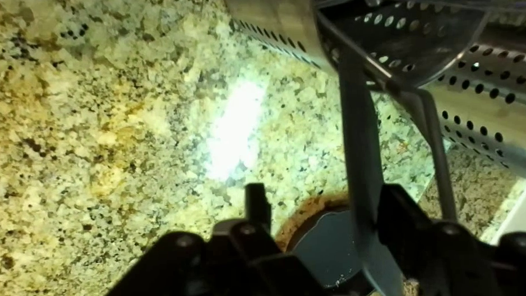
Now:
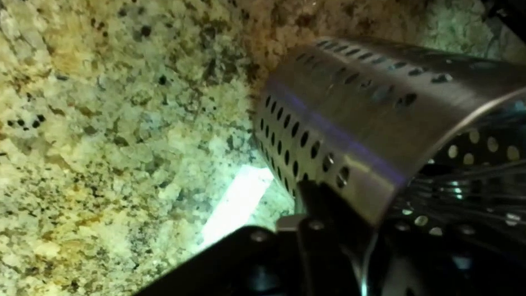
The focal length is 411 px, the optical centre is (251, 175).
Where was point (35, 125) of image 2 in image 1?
[81, 34]
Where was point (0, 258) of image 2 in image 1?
[73, 151]
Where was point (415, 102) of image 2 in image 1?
out of view
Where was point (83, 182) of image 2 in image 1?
[125, 76]
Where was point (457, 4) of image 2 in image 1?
out of view
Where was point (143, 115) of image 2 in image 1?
[161, 12]
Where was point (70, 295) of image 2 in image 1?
[131, 175]
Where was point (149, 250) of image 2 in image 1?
[184, 128]
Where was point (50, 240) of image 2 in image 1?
[108, 130]
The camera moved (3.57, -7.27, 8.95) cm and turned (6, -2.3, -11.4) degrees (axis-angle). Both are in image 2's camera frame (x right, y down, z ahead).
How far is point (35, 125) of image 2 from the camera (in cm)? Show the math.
Same point in image 1: (81, 34)
Lens distortion: small
Corrected for the turn = (81, 34) rotated by (-6, 2.3, 11.4) degrees = (131, 55)
Parallax in x = 131 − 35 = 96 px
Pixels from centre = 131 − 251 = -120 px
Depth = (focal length × move right − pixels from centre × move ahead) / parallax = (411 × 3.57 − (-120) × 8.95) / 96 = (1467.27 − (-1074)) / 96 = 2541.27 / 96 = 26.5 cm
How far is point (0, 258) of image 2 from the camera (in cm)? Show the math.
Same point in image 1: (73, 151)
Lens distortion: small
Corrected for the turn = (73, 151) rotated by (-6, 2.3, 11.4) degrees = (97, 161)
Parallax in x = 97 − 0 = 97 px
Pixels from centre = 97 − 251 = -154 px
Depth = (focal length × move right − pixels from centre × move ahead) / parallax = (411 × 3.57 − (-154) × 8.95) / 97 = (1467.27 − (-1378.3)) / 97 = 2845.57 / 97 = 29.3 cm
